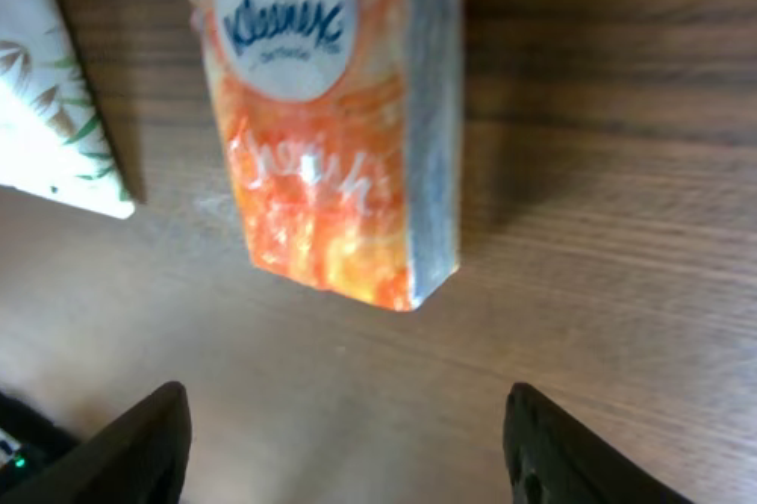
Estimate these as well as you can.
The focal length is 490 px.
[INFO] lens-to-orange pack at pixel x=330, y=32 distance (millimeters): 86
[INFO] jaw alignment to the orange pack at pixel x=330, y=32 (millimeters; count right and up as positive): [-2, 67]
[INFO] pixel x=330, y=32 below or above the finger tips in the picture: above
